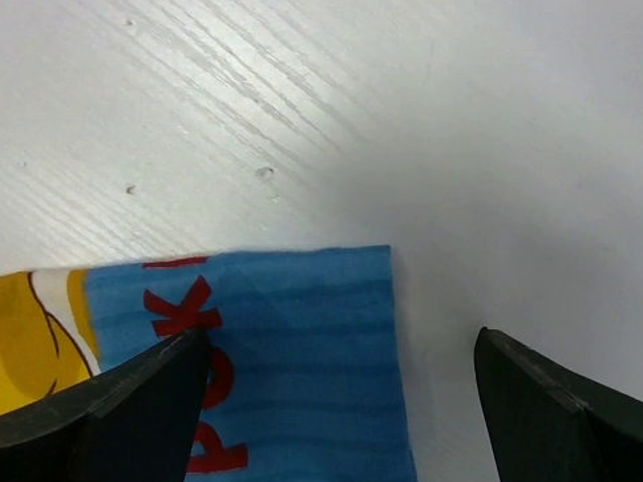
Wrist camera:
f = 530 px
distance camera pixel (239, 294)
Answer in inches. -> 5.6 in.
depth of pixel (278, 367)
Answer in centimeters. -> 14.6 cm.
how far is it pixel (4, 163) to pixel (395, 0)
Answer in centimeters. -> 11.4 cm.
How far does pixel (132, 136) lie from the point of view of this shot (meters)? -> 0.143 m.
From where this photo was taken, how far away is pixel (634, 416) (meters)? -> 0.079 m.
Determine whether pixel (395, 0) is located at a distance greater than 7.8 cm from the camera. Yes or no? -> Yes.
